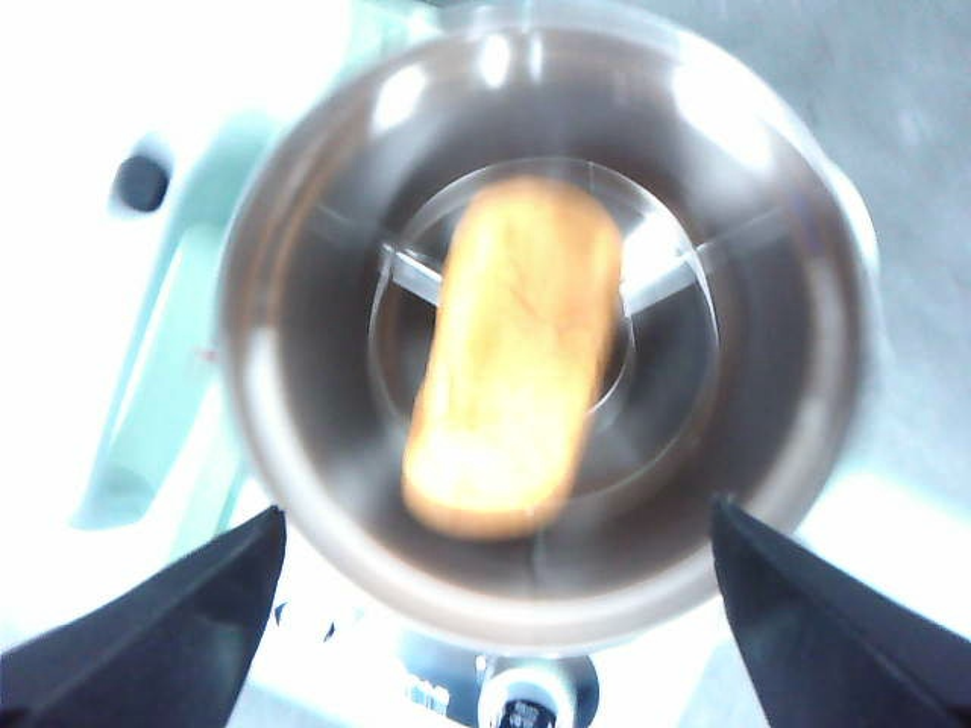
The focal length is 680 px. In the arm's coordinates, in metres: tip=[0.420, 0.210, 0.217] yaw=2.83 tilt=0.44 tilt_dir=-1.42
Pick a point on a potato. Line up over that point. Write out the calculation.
Potato: at (515, 357)
Spot straight below the gripper: (541, 484)
Offset right in the image ~ -0.005 m
Offset up in the image ~ 0.032 m
Image right, in the arm's axes = (cos(yaw), sin(yaw)) = (cos(2.83), sin(2.83)) = (-0.952, 0.307)
Image up, in the arm's axes = (-sin(yaw), cos(yaw)) = (-0.307, -0.952)
Move = offset right * image right + offset up * image up = -0.005 * (-0.952, 0.307) + 0.032 * (-0.307, -0.952) = (-0.005, -0.032) m
New position = tip + move = (0.420, 0.210) + (-0.005, -0.032) = (0.415, 0.178) m
Distance to move = sqrt((-0.005)**2 + (-0.032)**2) = 0.032 m
Lined up before moving (within 0.02 m)? 0.032 >= 0.02, so no
